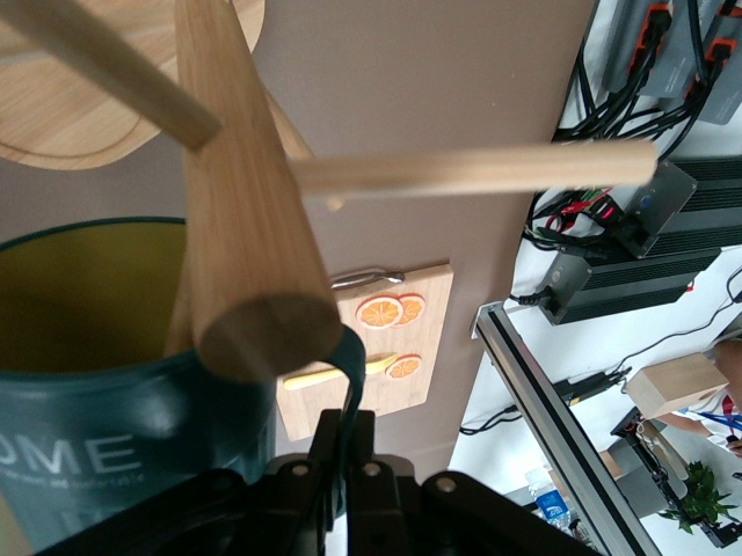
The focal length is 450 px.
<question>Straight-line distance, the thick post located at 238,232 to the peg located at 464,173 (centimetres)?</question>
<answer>4.9</answer>
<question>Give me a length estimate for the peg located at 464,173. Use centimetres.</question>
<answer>7.5</answer>
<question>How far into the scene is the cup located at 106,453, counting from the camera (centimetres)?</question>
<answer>9.8</answer>
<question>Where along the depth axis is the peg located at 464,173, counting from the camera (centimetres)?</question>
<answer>9.6</answer>
